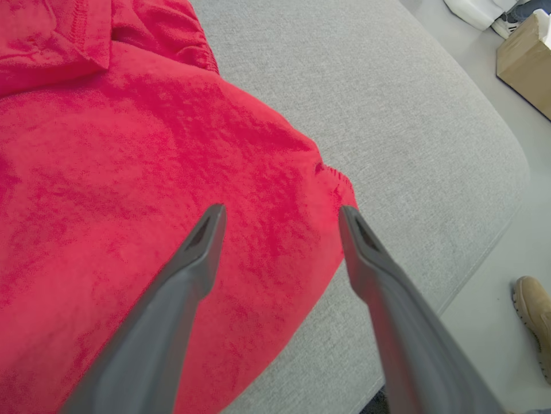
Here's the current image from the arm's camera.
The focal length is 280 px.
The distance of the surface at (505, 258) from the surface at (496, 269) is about 2.9in.
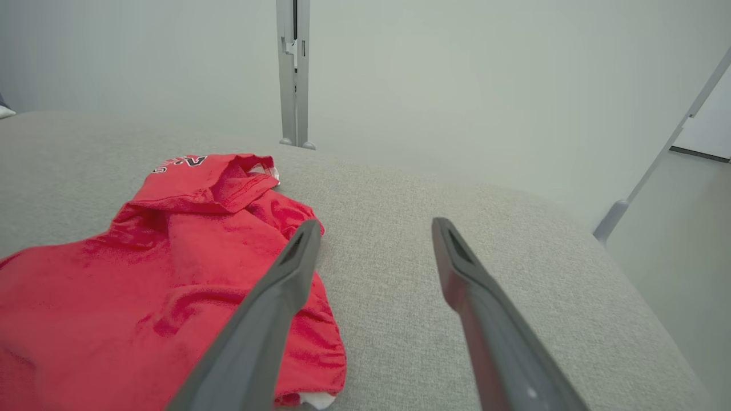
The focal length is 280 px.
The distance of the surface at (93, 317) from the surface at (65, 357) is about 1.4in.
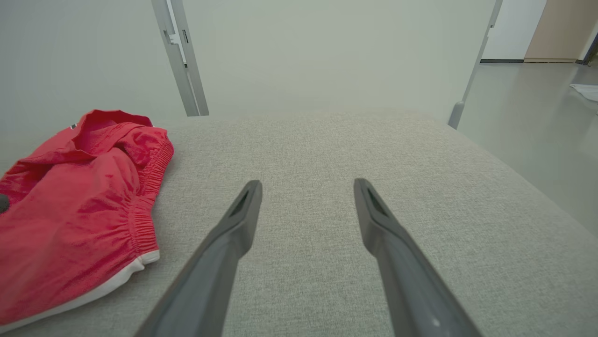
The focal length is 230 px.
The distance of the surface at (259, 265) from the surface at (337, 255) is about 2.6in.
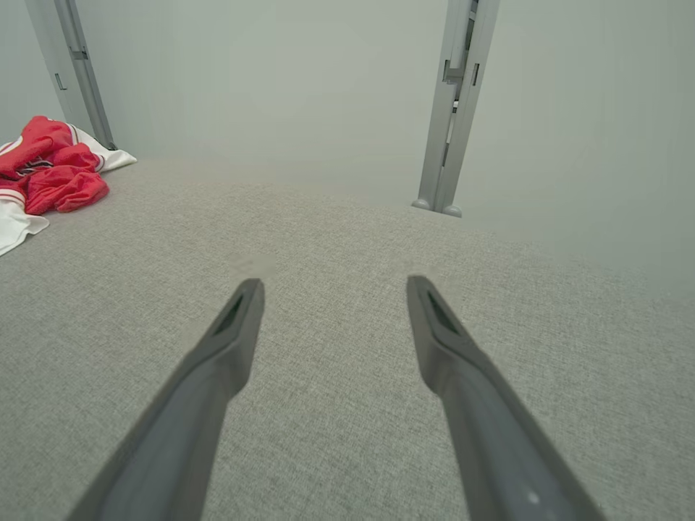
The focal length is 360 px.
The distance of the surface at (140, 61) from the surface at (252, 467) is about 42.6in.
